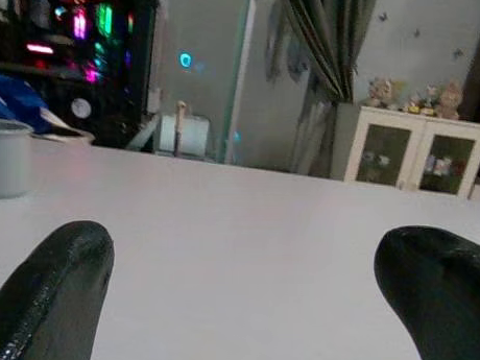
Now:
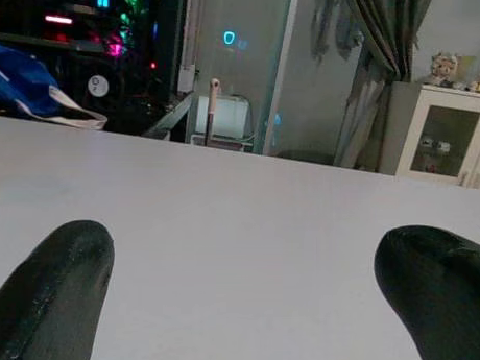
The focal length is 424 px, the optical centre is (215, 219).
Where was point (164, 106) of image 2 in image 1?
[137, 125]
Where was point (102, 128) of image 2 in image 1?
[90, 144]
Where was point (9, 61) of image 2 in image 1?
[7, 87]
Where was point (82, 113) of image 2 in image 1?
[70, 131]
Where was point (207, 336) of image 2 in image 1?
[196, 263]
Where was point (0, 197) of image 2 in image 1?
[38, 192]
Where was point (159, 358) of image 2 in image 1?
[170, 271]
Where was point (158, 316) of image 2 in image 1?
[165, 254]
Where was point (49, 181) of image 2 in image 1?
[67, 181]
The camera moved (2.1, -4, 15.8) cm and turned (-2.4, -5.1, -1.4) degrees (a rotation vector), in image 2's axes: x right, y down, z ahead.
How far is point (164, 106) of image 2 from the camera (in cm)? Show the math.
Match in image 1: (137, 125)
Lens distortion: small
With the camera's turn undone = (137, 125) rotated by (2.4, 5.1, 1.4) degrees = (177, 106)
Parallax in x = 177 - 164 = 13 px
Pixels from centre = 177 - 215 = -38 px
Depth = (focal length × move right - pixels from centre × move ahead) / parallax = (424 × 2.1 - (-38) × 15.8) / 13 = (890.4 - (-600.4)) / 13 = 1490.8 / 13 = 114.7 cm
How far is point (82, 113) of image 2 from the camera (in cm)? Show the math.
Match in image 1: (70, 131)
Lens distortion: small
With the camera's turn undone = (70, 131) rotated by (2.4, 5.1, 1.4) degrees = (112, 112)
Parallax in x = 112 - 82 = 30 px
Pixels from centre = 112 - 215 = -103 px
Depth = (focal length × move right - pixels from centre × move ahead) / parallax = (424 × 2.1 - (-103) × 15.8) / 30 = (890.4 - (-1627.4)) / 30 = 2517.8 / 30 = 83.9 cm
